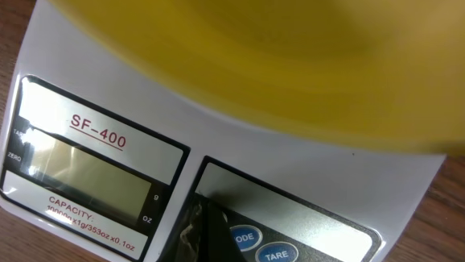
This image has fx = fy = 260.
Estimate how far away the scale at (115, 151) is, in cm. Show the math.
Actual size ≈ 15.1 cm
Edges: (7, 102), (387, 252)
Size in pixels = √((387 − 7)² + (252 − 102)²) = 409 px
Depth = focal length × actual size ÷ size in pixels = 260 × 15.1 ÷ 409 = 9.6 cm
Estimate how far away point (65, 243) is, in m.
0.126
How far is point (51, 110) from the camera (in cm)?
9.8
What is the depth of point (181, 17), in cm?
8.5
